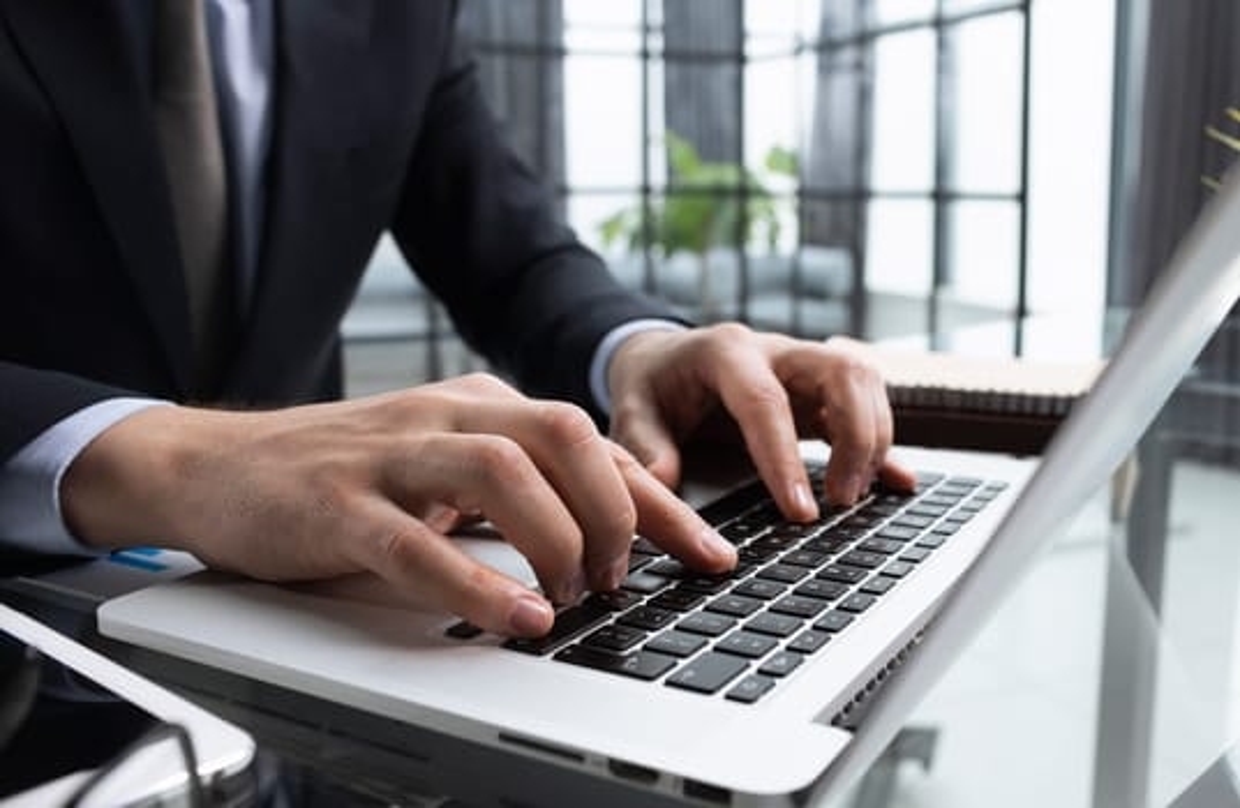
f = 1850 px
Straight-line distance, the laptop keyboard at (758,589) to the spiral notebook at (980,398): 34.1 cm.
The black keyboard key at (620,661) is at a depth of 66.7 cm.
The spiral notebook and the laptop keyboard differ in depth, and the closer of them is the laptop keyboard.
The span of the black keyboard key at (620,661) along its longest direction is 4.3 cm.
